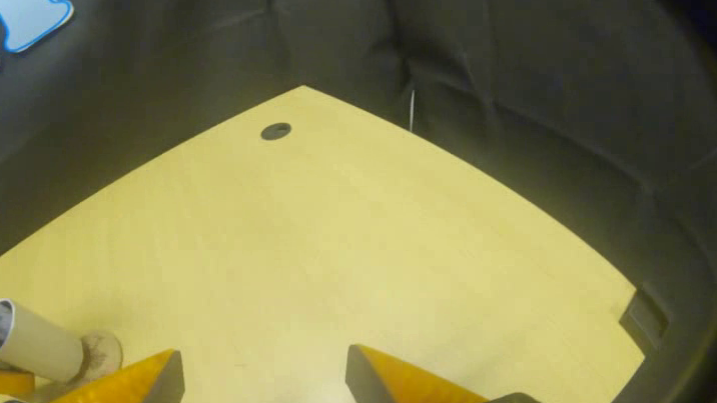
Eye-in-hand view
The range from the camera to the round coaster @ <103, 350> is 9.0 in.
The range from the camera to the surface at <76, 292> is 11.6 in.
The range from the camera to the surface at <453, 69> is 20.0 in.
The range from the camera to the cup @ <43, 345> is 6.3 in.
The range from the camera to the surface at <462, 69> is 19.3 in.
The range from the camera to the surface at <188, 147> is 20.6 in.
